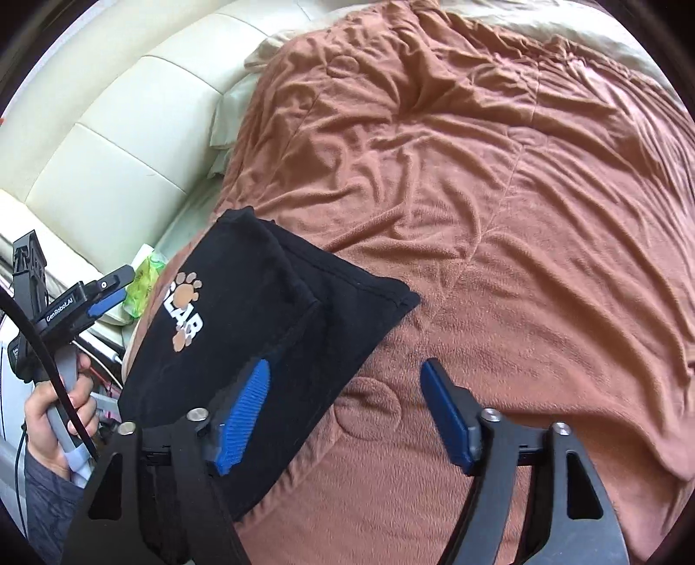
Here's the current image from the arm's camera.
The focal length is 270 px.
Depth estimate for the garment located at <261, 317>, please.
24.0 cm
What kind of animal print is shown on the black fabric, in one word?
Paw
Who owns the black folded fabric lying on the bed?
The photo can't tell me who owns it.
Is the surface at <178, 284> more in the foreground than the surface at <291, 373>? True or false?
false
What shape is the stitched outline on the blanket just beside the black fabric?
It is a circle.
Would the rumpled rust-brown fleece blanket located at <500, 196> be more than 30 cm from the camera in this shot? True or false?
false
which one closer to camera, the surface at <483, 252> or the surface at <312, 233>?
the surface at <483, 252>
